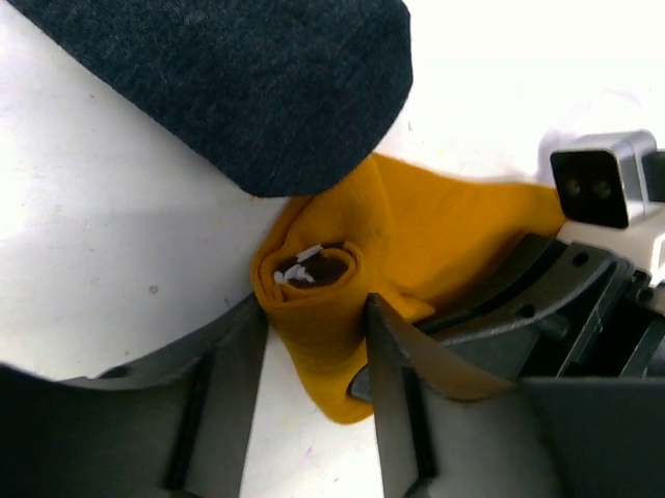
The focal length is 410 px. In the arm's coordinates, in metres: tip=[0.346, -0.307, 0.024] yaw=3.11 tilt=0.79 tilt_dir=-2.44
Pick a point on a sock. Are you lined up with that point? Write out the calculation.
Sock: at (402, 232)
Where the gripper would land, going straight down: (314, 299)
Offset right in the picture ≈ 0.050 m
Offset up in the picture ≈ 0.015 m
Picture right, in the arm's axes = (cos(yaw), sin(yaw)) = (cos(3.11), sin(3.11)) = (-1.000, 0.032)
Picture up, in the arm's axes = (-sin(yaw), cos(yaw)) = (-0.032, -1.000)
Move = offset right × picture right + offset up × picture up = 0.050 × (-1.000, 0.032) + 0.015 × (-0.032, -1.000) = (-0.050, -0.013) m
Target = tip + move = (0.346, -0.307) + (-0.050, -0.013) = (0.296, -0.320) m
Length of the move = √((-0.050)² + (-0.013)²) = 0.052 m
Lined up (within 0.02 m)? 0.052 ≥ 0.02, so no
